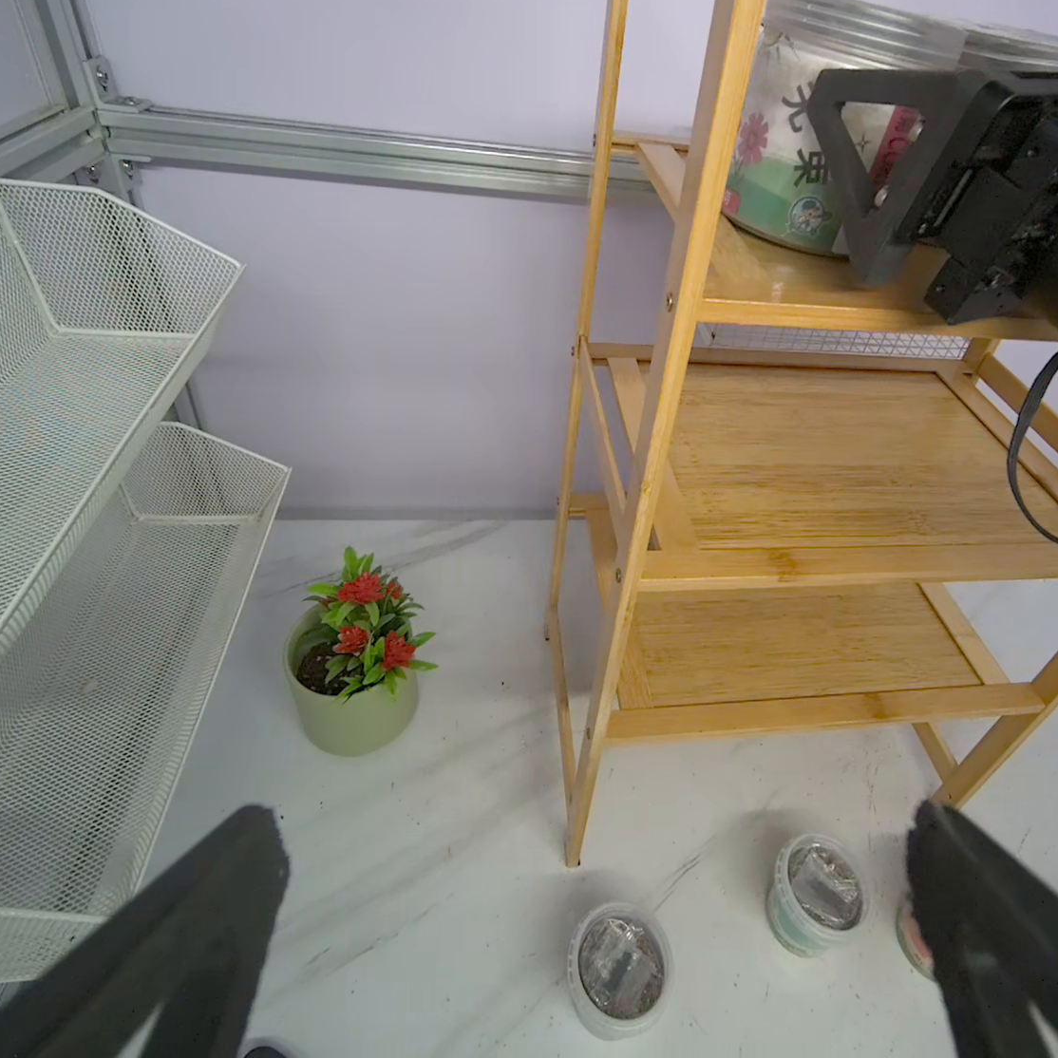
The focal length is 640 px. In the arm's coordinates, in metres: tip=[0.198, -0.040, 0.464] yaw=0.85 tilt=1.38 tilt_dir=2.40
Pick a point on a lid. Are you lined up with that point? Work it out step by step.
Lid: at (894, 39)
Going straight down, the gripper lands: below the image
Error right in the image ≈ 0.098 m
Error up in the image ≈ 0.238 m
Image right, in the arm's axes = (cos(yaw), sin(yaw)) = (cos(0.85), sin(0.85)) = (0.660, 0.751)
Image up, in the arm's axes = (-sin(yaw), cos(yaw)) = (-0.751, 0.660)
Move = error right · image right + error up · image up = 0.098 · (0.660, 0.751) + 0.238 · (-0.751, 0.660) = (-0.114, 0.231) m
Target = tip + move = (0.198, -0.040) + (-0.114, 0.231) = (0.084, 0.191) m
Distance to move = √((-0.114)² + 0.231²) = 0.258 m
Lined up (within 0.02 m)? 0.258 ≥ 0.02, so no
